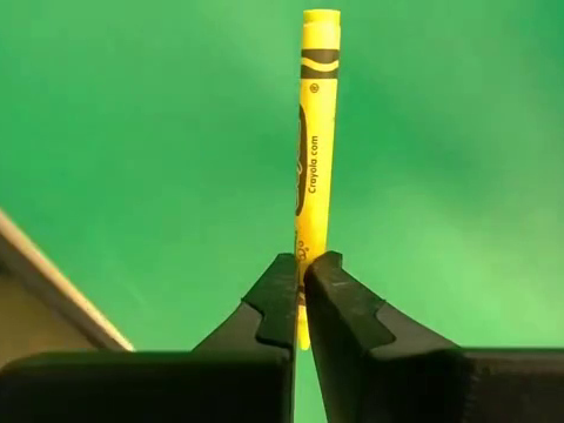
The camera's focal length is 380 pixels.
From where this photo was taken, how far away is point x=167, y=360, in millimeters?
I'd estimate 34 mm.

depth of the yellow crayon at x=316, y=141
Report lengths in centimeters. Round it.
Roughly 9 cm from the viewpoint.

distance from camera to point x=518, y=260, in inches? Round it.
6 in, roughly.

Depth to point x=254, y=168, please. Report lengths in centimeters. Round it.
Maybe 15 cm.

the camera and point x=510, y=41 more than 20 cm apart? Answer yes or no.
no

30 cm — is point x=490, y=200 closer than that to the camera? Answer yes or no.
yes

